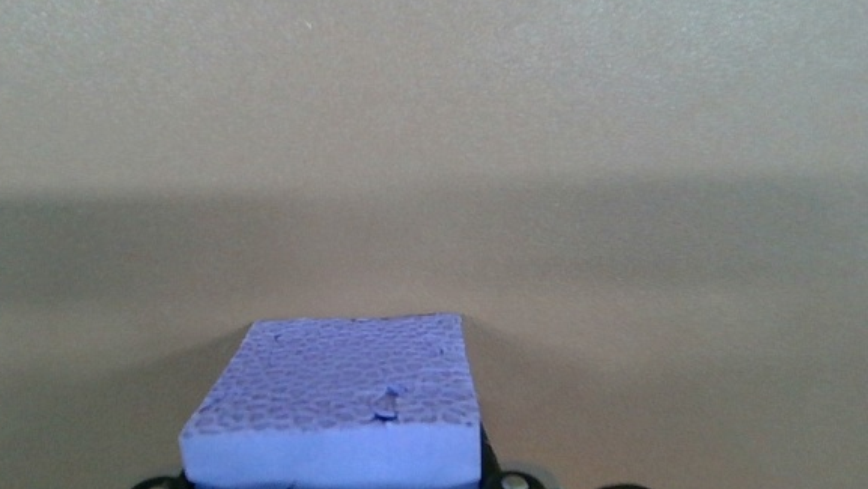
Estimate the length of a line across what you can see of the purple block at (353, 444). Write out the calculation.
Real size ≈ 5.6 cm
Edges: (182, 450), (479, 441)
Size in the image = √((479 − 182)² + (450 − 441)²) = 297 px
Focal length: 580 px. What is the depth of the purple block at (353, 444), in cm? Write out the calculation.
Distance from the camera = focal length × real size ÷ size in the image = 580 × 5.6 ÷ 297 = 10.9 cm
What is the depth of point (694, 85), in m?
0.16
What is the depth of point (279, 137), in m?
0.16
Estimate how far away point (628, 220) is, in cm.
16.5
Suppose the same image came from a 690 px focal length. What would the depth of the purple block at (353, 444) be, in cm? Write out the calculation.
Distance from the camera = focal length × real size ÷ size in the image = 690 × 5.6 ÷ 297 = 13.0 cm
